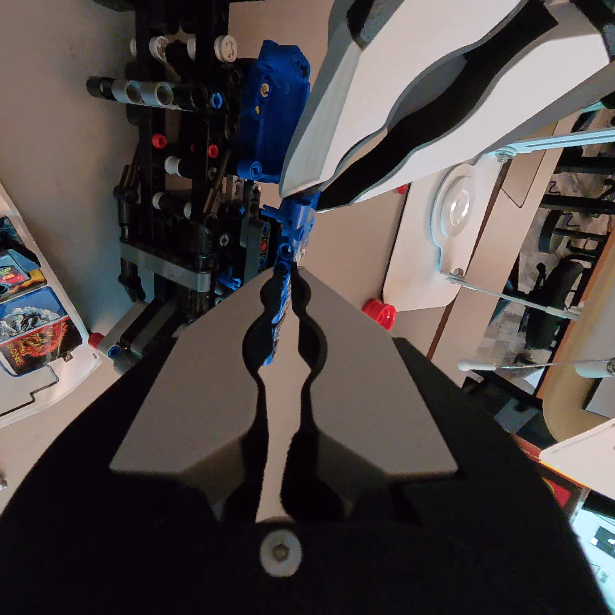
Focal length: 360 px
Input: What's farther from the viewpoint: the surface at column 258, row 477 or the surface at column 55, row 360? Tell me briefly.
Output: The surface at column 258, row 477 is the more distant one.
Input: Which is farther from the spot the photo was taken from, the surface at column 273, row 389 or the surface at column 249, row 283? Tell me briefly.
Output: The surface at column 273, row 389, it's more distant.
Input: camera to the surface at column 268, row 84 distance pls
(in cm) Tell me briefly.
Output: 13.4 cm or so.
